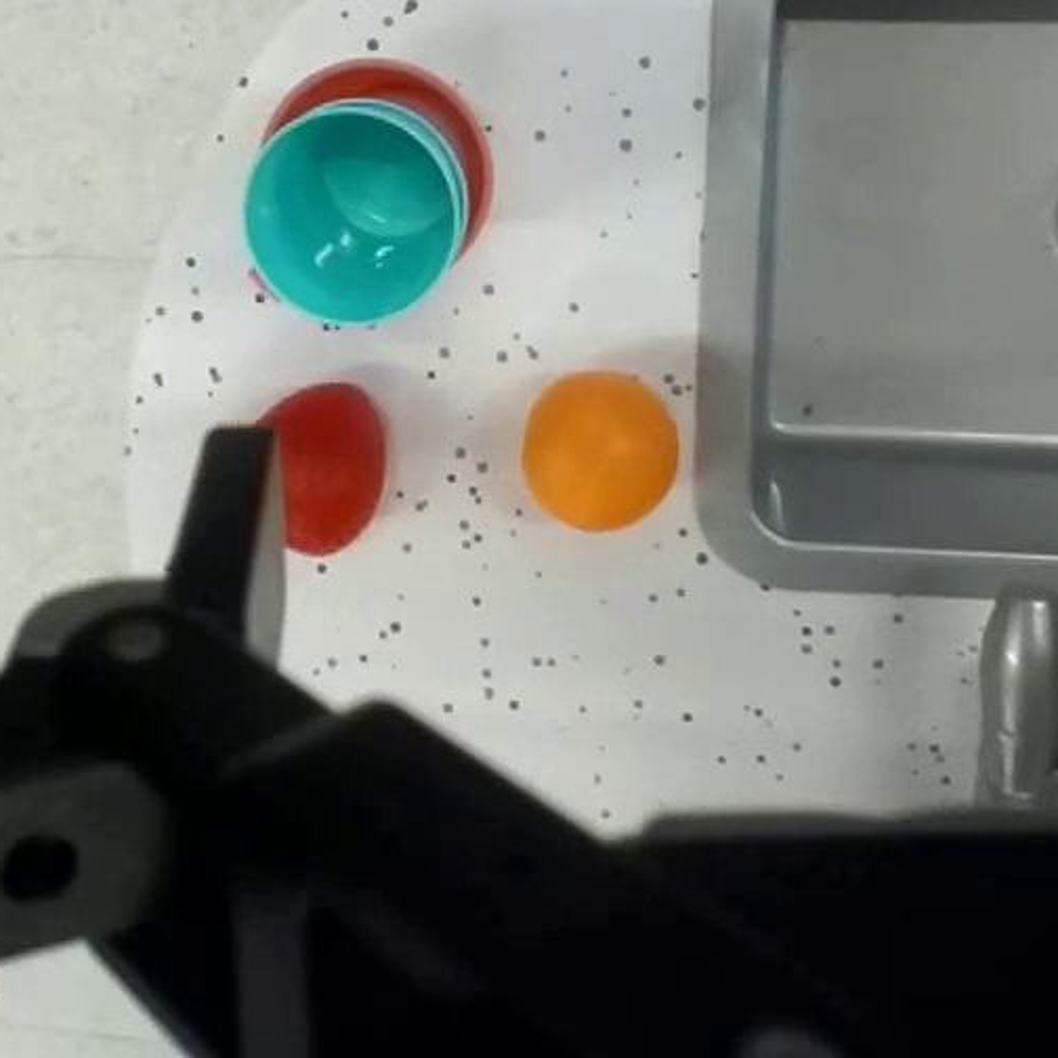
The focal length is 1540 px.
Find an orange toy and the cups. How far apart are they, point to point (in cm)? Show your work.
Orange toy: pixel (601, 452), depth ≈ 39.3 cm
Cups: pixel (351, 213), depth ≈ 35.0 cm
Difference across the image ≈ 8.5 cm
Depth difference = 39.3 - 35.0 = 4.3 cm
Distance = √(difference across the image² + depth difference²) = √(8.5² + 4.3²) = 9.5 cm
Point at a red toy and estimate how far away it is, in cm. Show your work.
Location: (336, 471)
Edges: (317, 384), (348, 545)
Span in pixels = √((348 - 317)² + (545 - 384)²) = 164 px
True span ≈ 4.5 cm
Distance = focal length × true span / span in pixels = 1540 × 4.5 / 164 = 42.3 cm
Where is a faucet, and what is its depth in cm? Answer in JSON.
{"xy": [1025, 700], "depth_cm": 36.9}
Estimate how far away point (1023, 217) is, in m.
0.461
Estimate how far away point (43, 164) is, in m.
1.024
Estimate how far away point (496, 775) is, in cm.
9.1
